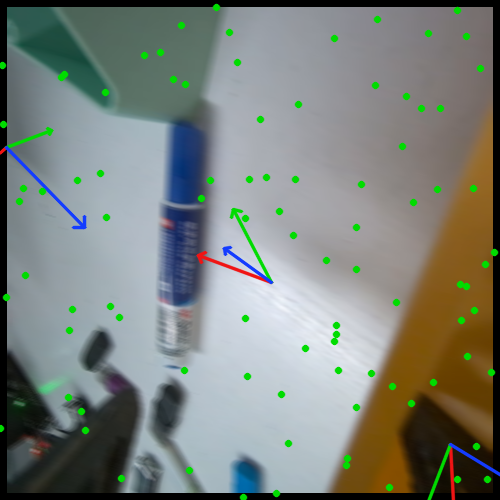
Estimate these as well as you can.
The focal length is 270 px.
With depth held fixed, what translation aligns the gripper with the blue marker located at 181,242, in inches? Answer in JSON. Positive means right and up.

{"right_in": -1.6, "up_in": 1.2}

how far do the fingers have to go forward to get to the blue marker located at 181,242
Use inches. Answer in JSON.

{"result_in": 2.4}

